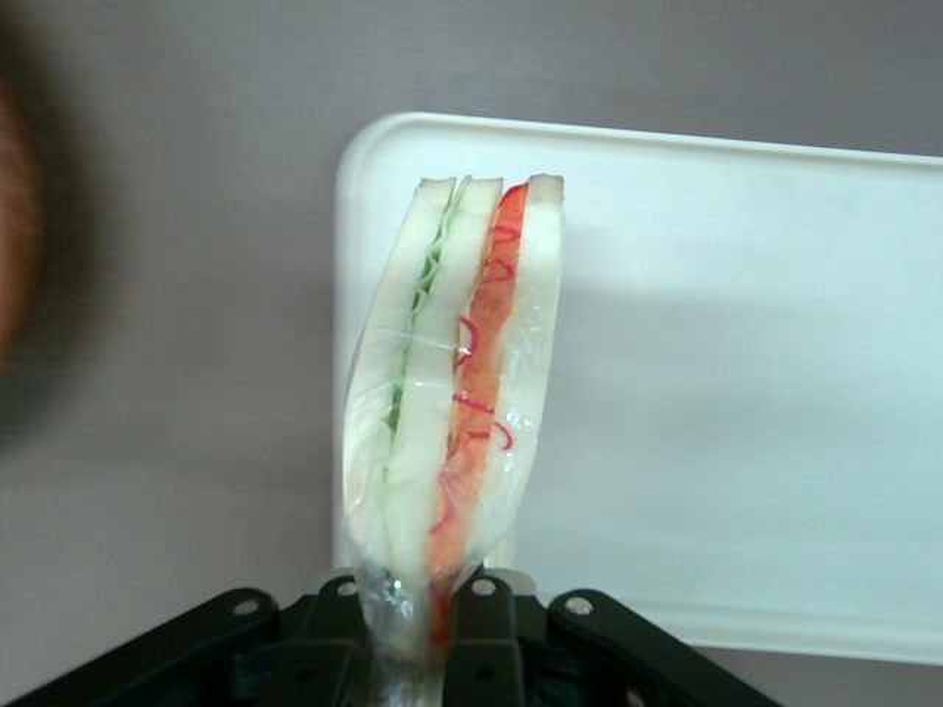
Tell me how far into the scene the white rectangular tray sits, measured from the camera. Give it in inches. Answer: 11.5 inches
